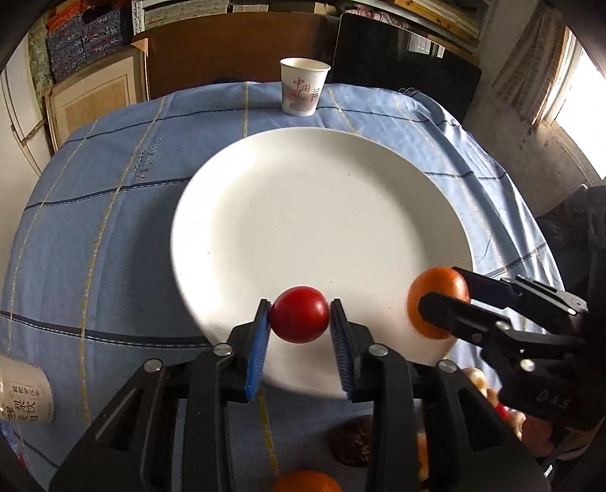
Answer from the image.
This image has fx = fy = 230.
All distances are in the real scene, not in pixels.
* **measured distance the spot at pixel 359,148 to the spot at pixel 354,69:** 96.2 cm
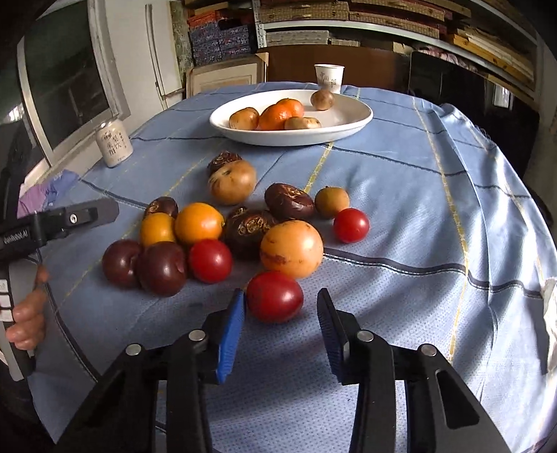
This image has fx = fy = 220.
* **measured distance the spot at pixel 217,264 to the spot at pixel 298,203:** 7.4 cm
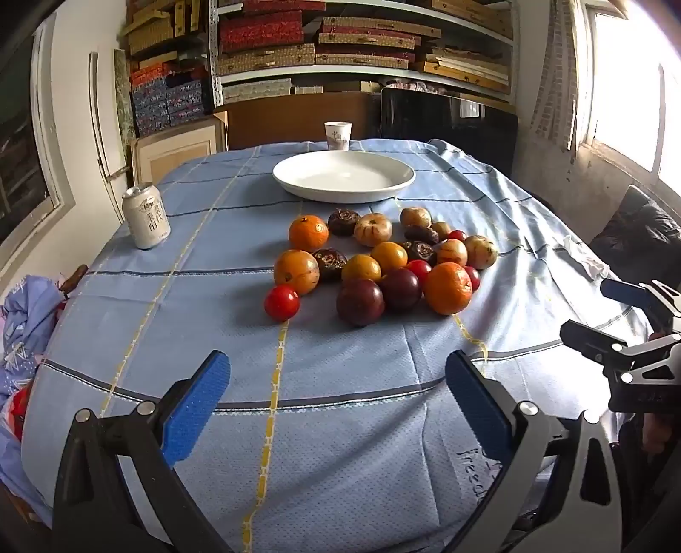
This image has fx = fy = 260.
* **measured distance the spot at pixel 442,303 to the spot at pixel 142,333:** 29.1 cm
